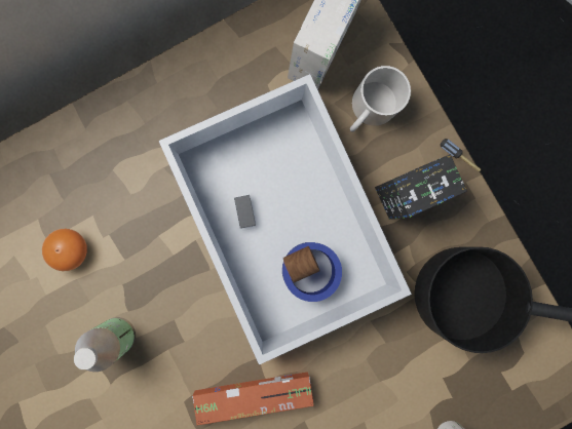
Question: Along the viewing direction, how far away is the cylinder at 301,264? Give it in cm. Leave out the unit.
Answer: 95.9

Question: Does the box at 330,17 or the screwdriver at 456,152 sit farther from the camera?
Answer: screwdriver

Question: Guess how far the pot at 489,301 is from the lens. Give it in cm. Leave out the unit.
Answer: 106.6

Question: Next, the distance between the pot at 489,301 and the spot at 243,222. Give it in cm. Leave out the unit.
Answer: 45.3

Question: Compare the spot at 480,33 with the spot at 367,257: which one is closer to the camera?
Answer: spot at 367,257

